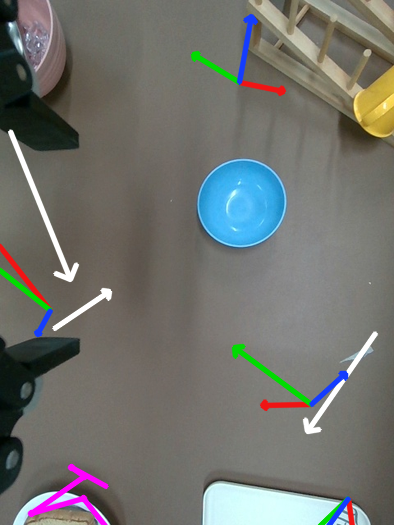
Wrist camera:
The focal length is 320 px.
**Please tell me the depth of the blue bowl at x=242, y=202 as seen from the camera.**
Roughly 52.2 centimetres.

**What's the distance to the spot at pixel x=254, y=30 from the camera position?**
Roughly 49.0 centimetres.

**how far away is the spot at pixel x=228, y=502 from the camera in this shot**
Roughly 53.7 centimetres.

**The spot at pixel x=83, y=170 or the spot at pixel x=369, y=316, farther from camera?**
The spot at pixel x=83, y=170.

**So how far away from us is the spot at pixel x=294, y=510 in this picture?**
Roughly 51.7 centimetres.

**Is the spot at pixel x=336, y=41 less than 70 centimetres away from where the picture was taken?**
Yes.

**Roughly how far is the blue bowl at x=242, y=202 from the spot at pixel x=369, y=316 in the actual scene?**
Roughly 27.2 centimetres.

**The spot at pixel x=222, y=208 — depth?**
Roughly 52.7 centimetres.

